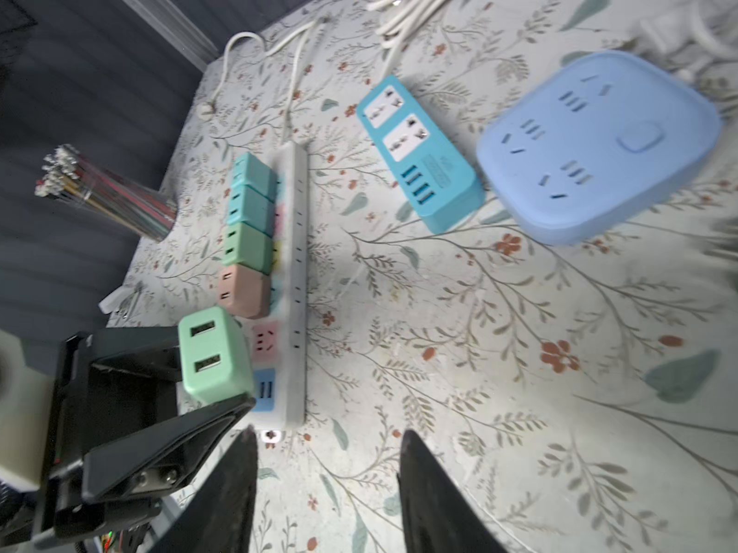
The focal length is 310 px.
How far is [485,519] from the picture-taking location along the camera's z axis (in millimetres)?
201

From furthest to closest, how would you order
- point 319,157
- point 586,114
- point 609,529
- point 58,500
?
point 319,157, point 586,114, point 609,529, point 58,500

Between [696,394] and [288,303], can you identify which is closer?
[696,394]

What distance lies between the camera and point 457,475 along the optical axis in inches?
8.43

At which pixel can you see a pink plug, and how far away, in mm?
(241, 291), 275 mm

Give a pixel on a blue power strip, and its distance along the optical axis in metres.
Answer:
[424, 158], 0.260 metres

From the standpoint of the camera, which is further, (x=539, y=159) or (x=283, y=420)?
(x=283, y=420)

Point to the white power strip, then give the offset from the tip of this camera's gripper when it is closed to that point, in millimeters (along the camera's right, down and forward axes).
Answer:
(297, 240), offset (-65, -85, 232)

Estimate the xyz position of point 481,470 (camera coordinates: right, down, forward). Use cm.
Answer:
(6.8, 11.4, 20.9)

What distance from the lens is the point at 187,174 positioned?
22.40 inches

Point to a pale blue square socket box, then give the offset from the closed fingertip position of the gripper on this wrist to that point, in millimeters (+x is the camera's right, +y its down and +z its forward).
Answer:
(596,143), offset (145, -122, 106)

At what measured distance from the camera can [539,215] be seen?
20.6cm

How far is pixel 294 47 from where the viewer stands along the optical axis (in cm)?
49.0

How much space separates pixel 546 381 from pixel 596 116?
0.153 metres

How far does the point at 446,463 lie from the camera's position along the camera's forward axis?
8.62 inches

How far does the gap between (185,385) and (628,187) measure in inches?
9.75

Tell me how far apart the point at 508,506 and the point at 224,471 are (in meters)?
0.189

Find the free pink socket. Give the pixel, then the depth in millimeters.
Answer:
[266, 340], 293 millimeters

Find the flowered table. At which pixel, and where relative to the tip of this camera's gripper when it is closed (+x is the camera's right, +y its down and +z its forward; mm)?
(524, 383), offset (109, 14, 117)

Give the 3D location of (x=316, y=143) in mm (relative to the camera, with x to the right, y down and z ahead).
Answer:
(-70, -160, 389)

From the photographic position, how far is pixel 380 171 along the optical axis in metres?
0.321

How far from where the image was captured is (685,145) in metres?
0.181

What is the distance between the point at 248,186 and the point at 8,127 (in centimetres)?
52.8
